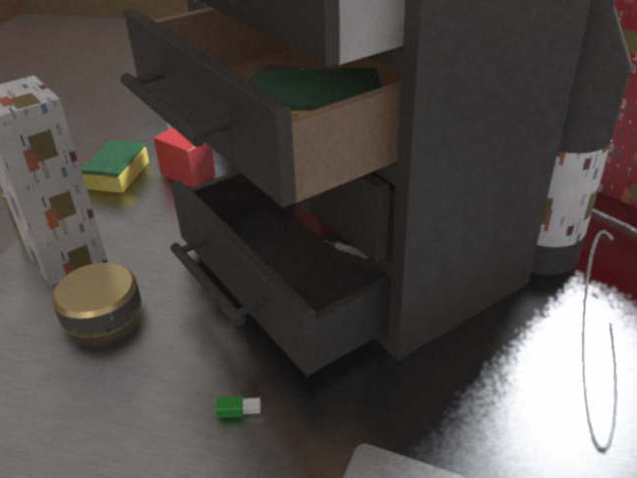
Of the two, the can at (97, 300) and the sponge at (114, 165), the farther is the sponge.
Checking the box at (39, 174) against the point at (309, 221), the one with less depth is the box at (39, 174).
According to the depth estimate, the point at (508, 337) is 25.2 inches from the camera.
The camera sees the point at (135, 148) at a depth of 35.6 inches.
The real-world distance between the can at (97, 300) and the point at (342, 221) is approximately 10.5 inches.
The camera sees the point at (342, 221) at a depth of 23.0 inches.
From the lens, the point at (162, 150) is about 34.5 inches away.
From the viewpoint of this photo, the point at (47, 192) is 26.3 inches away.
